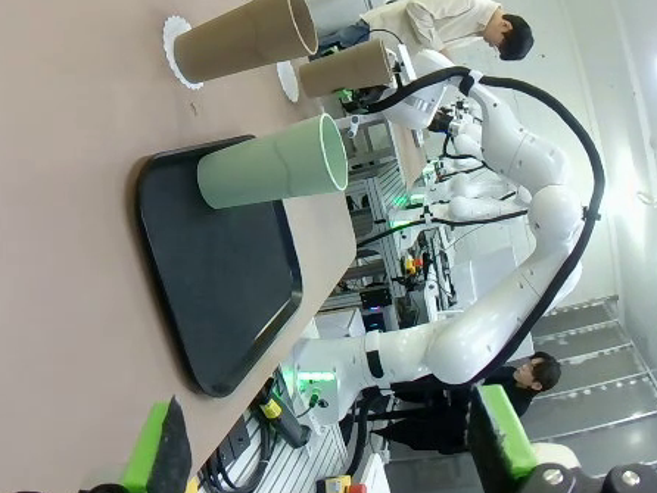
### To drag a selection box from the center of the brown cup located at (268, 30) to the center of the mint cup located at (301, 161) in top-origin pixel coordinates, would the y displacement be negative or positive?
positive

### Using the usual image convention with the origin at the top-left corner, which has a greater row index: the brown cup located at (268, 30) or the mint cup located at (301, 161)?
the mint cup

